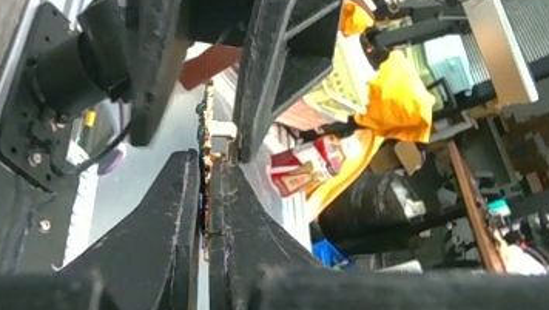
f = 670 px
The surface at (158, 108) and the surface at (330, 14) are 7.4 cm apart.
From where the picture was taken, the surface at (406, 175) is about 335.2 cm away.
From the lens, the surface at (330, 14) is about 22.1 cm away.
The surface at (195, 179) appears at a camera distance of 12.4 cm.
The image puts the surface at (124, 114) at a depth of 66.3 cm.
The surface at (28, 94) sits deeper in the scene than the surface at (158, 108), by 37.5 cm.
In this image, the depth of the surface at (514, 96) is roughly 107.2 cm.
